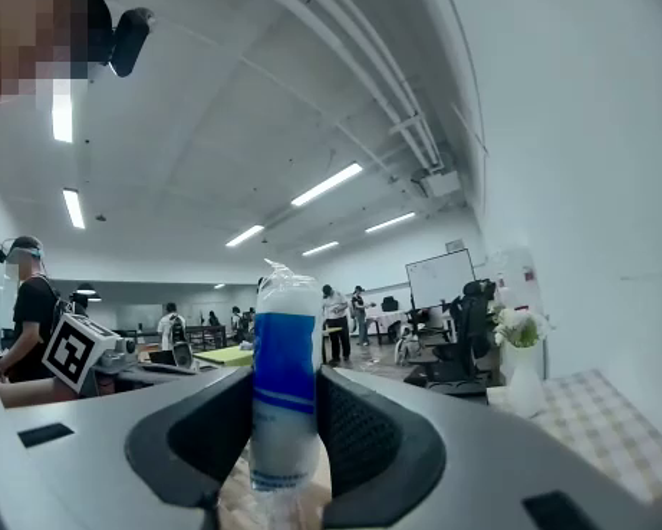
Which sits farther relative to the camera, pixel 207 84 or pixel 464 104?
pixel 207 84

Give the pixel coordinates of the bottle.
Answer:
[285, 385]

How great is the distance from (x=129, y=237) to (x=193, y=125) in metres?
3.130

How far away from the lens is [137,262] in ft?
11.744

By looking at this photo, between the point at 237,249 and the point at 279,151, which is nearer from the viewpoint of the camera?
the point at 279,151

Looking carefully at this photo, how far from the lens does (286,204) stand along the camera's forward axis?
4.921m

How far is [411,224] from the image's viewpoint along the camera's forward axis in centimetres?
597.1

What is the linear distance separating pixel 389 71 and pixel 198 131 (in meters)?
2.543

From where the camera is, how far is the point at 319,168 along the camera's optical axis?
3.868 m

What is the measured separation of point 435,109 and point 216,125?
309.0cm

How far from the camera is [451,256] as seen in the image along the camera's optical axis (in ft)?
12.880

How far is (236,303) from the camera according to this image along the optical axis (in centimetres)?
562.4

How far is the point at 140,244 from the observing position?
11.972 feet

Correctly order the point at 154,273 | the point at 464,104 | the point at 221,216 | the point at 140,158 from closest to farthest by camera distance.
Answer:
the point at 464,104 → the point at 140,158 → the point at 154,273 → the point at 221,216

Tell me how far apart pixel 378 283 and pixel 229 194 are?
14.891 feet

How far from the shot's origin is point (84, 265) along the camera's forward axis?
267.4 centimetres

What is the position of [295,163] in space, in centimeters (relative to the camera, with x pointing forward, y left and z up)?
(357.1, 58.7, 180.4)

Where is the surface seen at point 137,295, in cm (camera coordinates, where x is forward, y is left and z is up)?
(408.5, 480.9, -80.3)
